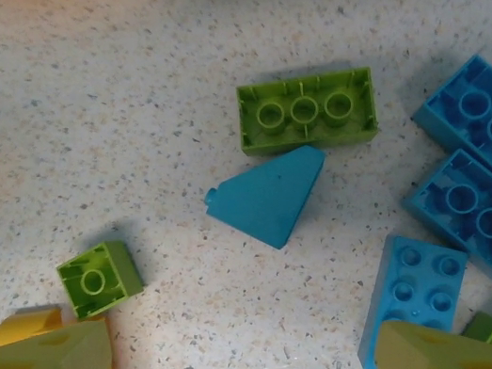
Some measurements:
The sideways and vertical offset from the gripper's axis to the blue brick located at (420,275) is 80 mm right and 29 mm down.
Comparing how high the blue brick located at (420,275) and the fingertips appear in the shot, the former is higher.
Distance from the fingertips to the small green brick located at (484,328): 128 mm.
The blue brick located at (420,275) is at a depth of 164 mm.
